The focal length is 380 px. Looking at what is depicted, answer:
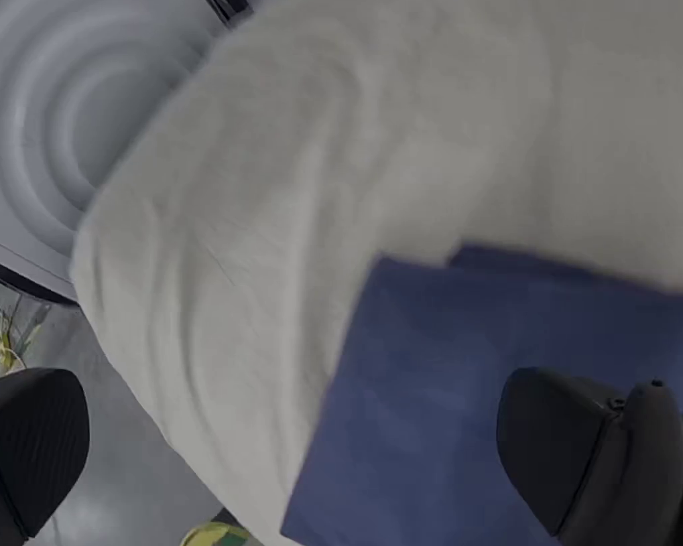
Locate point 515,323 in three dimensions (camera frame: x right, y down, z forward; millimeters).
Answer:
(90, 30, 188)

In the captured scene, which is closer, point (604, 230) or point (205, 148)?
point (604, 230)

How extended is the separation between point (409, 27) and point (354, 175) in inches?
6.97

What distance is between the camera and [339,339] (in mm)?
252

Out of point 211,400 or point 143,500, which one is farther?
point 143,500

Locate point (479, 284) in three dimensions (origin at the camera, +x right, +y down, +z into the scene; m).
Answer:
(0.075, 0.008, 0.201)

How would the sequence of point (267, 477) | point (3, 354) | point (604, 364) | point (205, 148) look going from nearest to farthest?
point (604, 364) < point (267, 477) < point (205, 148) < point (3, 354)

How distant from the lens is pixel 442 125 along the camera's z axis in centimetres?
27.5

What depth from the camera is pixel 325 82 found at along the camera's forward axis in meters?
0.334

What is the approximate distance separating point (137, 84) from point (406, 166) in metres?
0.467

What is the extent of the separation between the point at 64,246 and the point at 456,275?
560mm

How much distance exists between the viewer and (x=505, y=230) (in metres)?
0.235

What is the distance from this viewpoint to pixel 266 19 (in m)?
0.417

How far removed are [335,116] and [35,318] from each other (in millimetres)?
1459

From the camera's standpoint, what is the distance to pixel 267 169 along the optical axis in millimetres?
324

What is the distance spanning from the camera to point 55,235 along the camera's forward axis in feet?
1.525

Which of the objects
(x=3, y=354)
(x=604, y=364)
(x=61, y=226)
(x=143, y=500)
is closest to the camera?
(x=604, y=364)

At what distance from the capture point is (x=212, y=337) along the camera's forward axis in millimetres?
287

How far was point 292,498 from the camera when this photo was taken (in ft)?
0.690

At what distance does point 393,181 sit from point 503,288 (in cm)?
12.2

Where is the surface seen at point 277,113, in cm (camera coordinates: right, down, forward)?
(-6.2, -15.5, 34.5)

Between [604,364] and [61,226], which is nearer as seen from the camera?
[604,364]

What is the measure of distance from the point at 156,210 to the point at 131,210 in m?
0.046
